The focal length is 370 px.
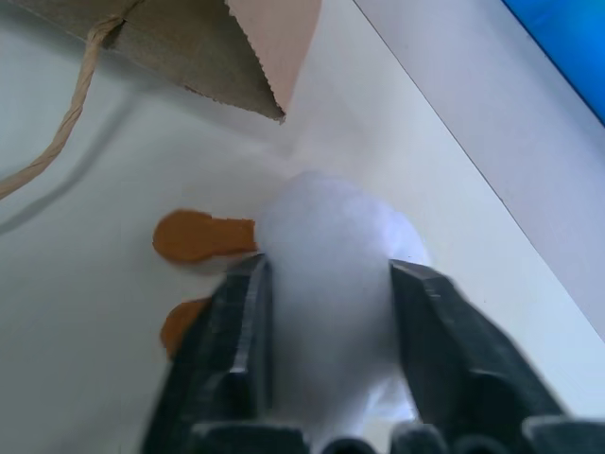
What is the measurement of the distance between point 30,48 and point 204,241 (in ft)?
0.28

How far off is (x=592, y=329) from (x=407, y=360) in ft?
0.67

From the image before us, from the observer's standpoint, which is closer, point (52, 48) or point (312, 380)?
point (312, 380)

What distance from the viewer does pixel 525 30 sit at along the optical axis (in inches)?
11.48

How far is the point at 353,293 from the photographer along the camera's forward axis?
8.5 centimetres

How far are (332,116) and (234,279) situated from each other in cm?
12.1

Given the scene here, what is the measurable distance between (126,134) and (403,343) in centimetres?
10.9

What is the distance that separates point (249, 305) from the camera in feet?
0.23

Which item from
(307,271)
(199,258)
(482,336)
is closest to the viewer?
(482,336)

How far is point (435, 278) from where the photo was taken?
0.08m

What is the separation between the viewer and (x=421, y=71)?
0.754 ft

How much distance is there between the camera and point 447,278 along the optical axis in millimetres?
78

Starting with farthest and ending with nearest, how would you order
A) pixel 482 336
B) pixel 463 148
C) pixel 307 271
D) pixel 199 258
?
1. pixel 463 148
2. pixel 199 258
3. pixel 307 271
4. pixel 482 336

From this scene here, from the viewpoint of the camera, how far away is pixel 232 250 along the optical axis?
0.391ft

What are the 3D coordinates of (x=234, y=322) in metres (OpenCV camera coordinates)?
(-0.011, 0.017, 0.066)

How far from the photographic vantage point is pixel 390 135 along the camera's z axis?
194 mm

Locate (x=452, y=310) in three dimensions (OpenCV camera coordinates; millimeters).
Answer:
(28, 15, 69)

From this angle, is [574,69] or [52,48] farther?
[574,69]

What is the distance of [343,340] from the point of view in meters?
0.08

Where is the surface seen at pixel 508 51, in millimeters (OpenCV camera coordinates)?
(161, -135, 285)

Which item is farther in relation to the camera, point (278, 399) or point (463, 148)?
point (463, 148)

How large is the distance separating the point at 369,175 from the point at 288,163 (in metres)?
0.04
